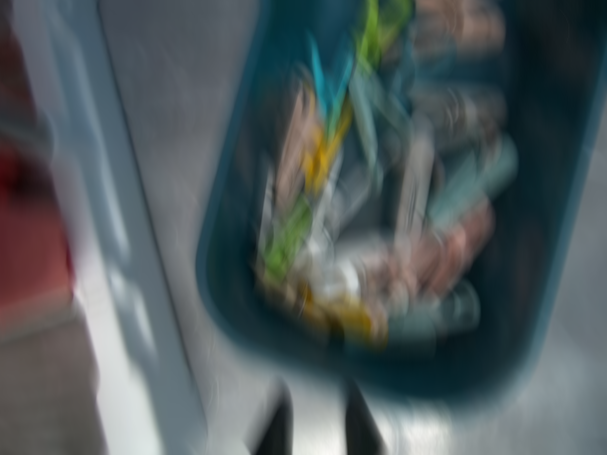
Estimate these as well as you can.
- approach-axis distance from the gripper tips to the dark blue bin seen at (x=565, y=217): 6 centimetres.
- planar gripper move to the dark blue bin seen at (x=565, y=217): 11 centimetres right, 4 centimetres up.
